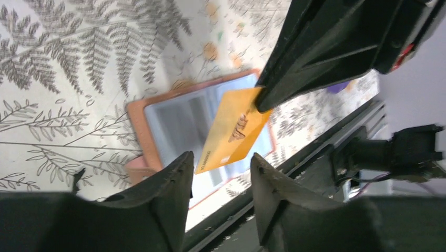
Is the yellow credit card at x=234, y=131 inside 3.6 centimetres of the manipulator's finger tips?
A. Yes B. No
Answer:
A.
